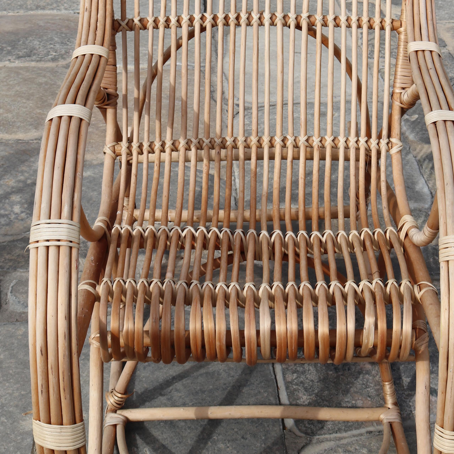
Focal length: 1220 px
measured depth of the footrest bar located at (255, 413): 6 ft.
